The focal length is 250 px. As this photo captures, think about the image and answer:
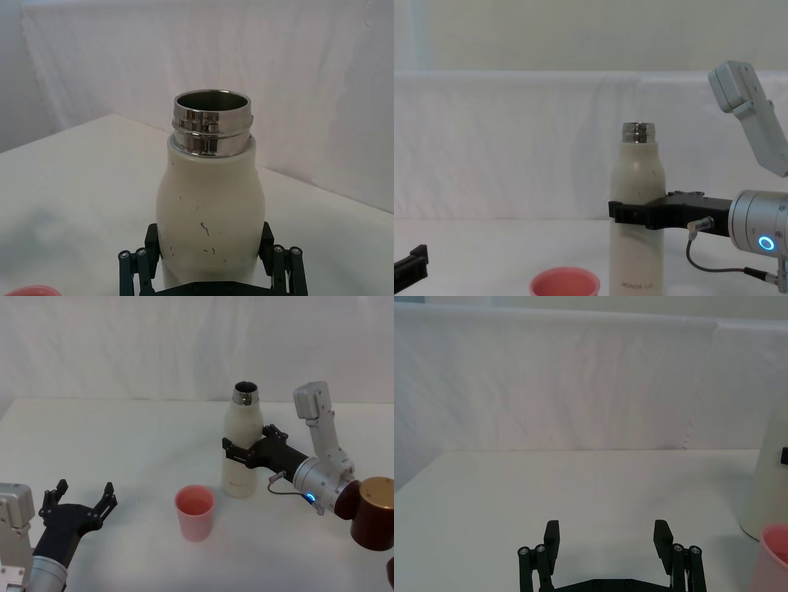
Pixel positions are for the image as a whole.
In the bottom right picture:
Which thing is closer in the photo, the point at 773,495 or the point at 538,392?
the point at 773,495

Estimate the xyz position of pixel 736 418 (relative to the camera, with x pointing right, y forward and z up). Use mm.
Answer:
(357, 601, 64)

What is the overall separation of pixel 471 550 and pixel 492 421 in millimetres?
313

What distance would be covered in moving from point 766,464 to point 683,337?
0.312m

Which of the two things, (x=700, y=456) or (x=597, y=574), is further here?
(x=700, y=456)

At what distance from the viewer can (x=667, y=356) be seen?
52.0 cm

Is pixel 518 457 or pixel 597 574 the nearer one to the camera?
pixel 597 574

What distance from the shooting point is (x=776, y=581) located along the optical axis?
213 mm

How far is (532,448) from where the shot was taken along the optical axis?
23.45 inches

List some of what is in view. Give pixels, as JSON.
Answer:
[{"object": "pink cup lid", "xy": [777, 555]}]

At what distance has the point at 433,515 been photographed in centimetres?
37.6

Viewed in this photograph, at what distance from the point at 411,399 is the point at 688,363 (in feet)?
1.976

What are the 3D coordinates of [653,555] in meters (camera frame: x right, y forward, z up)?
(0.079, 0.320, -0.147)

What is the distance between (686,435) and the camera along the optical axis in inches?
24.14

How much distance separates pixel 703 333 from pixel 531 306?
36.7 cm

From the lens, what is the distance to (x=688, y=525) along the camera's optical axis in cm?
37.5

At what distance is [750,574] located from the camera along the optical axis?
0.297 meters

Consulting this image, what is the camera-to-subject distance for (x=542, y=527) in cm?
36.1
